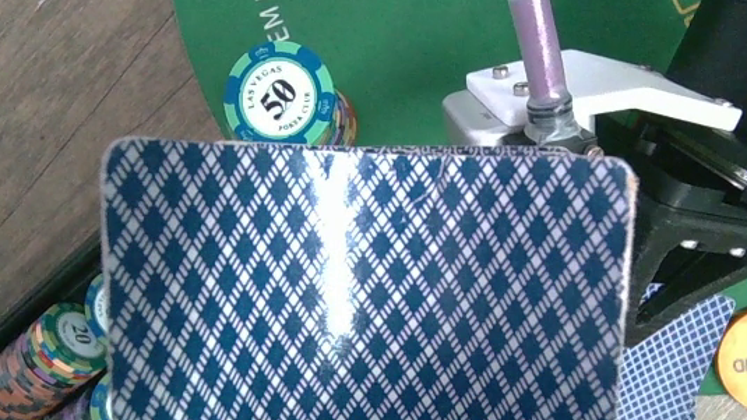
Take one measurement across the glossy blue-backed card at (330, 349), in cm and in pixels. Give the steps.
Physical size ≈ 5.2 cm
Edges: (112, 344), (619, 356)
Size in pixels = √((619 - 112)² + (356 - 344)²) = 507 px
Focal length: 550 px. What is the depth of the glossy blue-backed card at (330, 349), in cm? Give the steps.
Distance from the camera = focal length · physical size / size in pixels = 550 · 5.2 / 507 = 5.6 cm
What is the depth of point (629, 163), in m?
0.19
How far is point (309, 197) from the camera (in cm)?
5.8
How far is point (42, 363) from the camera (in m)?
0.26
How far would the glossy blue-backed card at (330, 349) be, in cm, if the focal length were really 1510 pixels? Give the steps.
Distance from the camera = focal length · physical size / size in pixels = 1510 · 5.2 / 507 = 15.5 cm
